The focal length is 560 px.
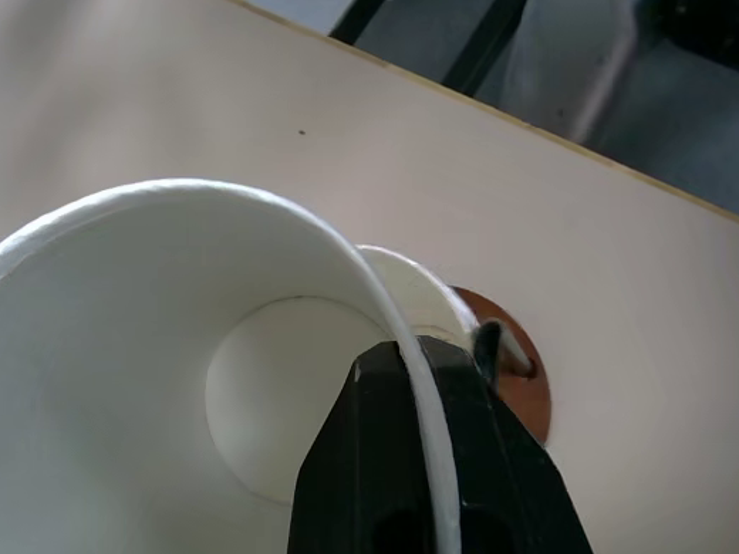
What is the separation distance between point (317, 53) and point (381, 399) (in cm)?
27.9

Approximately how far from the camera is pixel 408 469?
60 mm

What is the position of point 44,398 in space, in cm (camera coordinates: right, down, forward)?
(-5.4, 2.0, 9.0)

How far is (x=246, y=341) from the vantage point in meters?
0.136

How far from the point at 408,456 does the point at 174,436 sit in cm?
8.2

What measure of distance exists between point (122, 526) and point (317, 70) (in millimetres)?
258

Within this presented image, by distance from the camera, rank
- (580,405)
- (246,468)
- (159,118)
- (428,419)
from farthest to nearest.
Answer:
(159,118)
(580,405)
(246,468)
(428,419)

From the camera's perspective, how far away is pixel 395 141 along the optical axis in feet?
0.933

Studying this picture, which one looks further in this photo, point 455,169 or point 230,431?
point 455,169

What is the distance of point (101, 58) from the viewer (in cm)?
35.9

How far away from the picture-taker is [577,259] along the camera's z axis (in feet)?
0.811

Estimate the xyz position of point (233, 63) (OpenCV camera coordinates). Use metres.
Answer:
(-0.079, -0.125, 0.323)

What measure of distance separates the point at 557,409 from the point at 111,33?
0.353m

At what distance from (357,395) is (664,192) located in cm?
22.2

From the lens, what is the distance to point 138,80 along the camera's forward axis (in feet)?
1.135

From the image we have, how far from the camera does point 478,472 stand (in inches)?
2.35

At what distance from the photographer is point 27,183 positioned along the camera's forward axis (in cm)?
35.7

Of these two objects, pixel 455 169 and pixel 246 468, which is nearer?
pixel 246 468

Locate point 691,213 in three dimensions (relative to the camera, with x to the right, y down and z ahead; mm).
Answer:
(134, -26, 239)

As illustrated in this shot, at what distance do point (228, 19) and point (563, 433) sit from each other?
291 mm

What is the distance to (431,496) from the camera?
0.059 metres

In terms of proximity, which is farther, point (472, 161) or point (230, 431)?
point (472, 161)

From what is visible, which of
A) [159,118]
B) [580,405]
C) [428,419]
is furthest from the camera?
[159,118]
